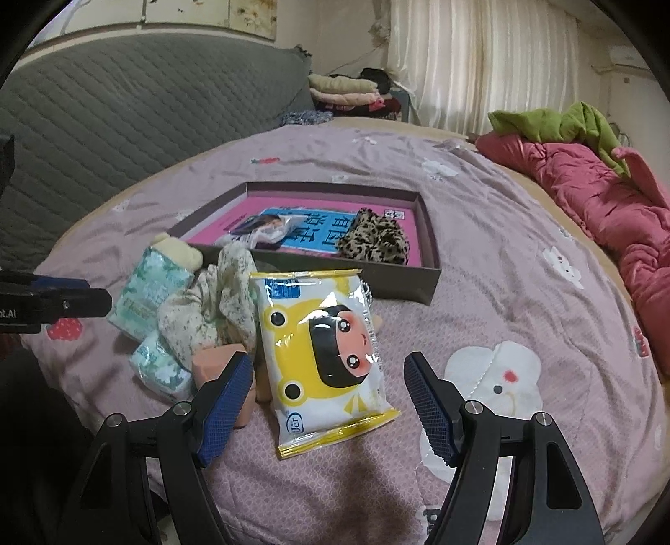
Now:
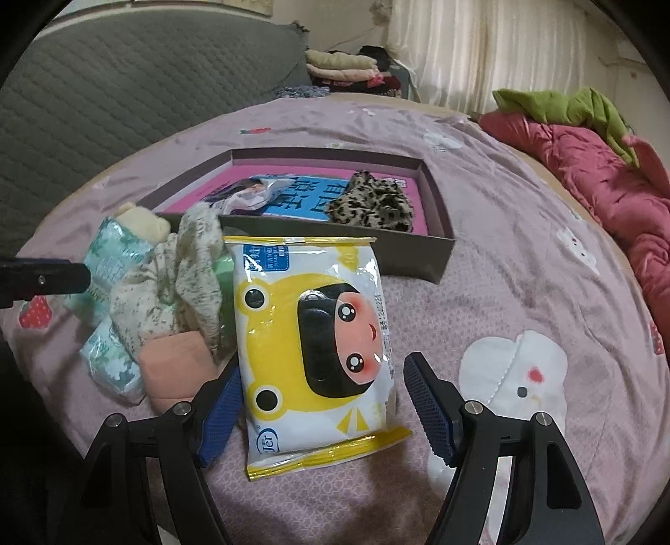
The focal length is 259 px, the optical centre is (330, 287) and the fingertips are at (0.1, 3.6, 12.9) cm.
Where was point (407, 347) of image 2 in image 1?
[402, 355]
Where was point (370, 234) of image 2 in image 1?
[368, 267]
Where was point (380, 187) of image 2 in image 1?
[381, 223]
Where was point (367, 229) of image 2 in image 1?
[370, 263]
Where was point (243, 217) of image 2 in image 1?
[268, 252]
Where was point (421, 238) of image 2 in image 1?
[413, 269]
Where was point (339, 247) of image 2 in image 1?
[335, 278]
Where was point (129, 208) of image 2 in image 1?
[164, 238]
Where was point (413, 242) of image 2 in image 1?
[406, 273]
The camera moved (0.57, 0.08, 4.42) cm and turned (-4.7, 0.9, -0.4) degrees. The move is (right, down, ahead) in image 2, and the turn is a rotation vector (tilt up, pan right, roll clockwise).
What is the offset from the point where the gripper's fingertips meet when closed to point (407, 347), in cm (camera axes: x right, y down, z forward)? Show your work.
In image 1: (402, 355)
Lens distortion: too large to triangulate
Depth by eye ~ 14.5 cm
Right of the camera ~ 4.5 cm
Down from the camera ~ 3.5 cm
Offset = (right, down, depth) - fingertips = (4.5, 3.5, 14.5) - (0.1, 3.6, 12.9) = (4.4, -0.1, 1.6) cm
Is that point where the fingertips would close? no
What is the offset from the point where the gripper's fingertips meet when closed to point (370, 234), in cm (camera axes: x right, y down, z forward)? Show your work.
In image 1: (368, 267)
Lens distortion: small
Corrected for the turn = (368, 267) rotated by (4.7, -0.9, 0.4) degrees = (364, 246)
Parallax in y = 246 - 234 = 12 px
Pixels from centre = 246 - 287 = -41 px
Depth = (focal length * move down - pixels from centre * move ahead) / parallax = (259 * 0.08 - (-41) * 4.42) / 12 = (20.72 - (-181.22)) / 12 = 201.94 / 12 = 16.8 cm
Right of the camera = (x - centre x) * depth / focal length = (370 - 330) * 16.8 / 259 = 2.6 cm
Down from the camera = (y - centre y) * depth / focal length = (234 - 287) * 16.8 / 259 = -3.4 cm
Offset = (right, down, depth) - fingertips = (2.6, -3.4, 16.8) - (0.1, 3.6, 12.9) = (2.5, -7.0, 3.9) cm
Is that point where the fingertips would close? no
